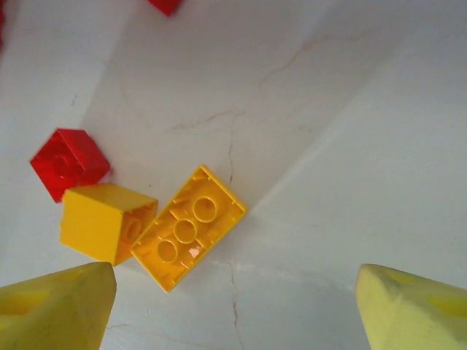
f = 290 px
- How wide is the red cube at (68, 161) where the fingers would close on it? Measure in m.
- Probably around 0.038 m.
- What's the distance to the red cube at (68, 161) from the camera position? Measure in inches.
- The camera is 6.4 in from the red cube at (68, 161).
